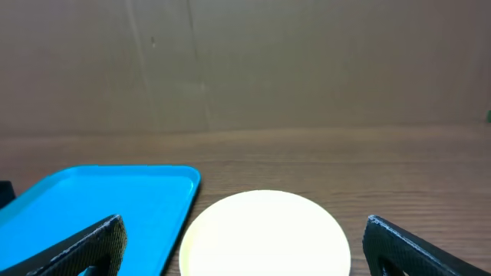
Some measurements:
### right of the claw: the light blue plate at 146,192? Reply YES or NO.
NO

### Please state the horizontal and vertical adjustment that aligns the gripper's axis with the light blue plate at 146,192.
16.5 cm left; 18.7 cm down

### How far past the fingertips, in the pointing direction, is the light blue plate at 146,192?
26.7 cm

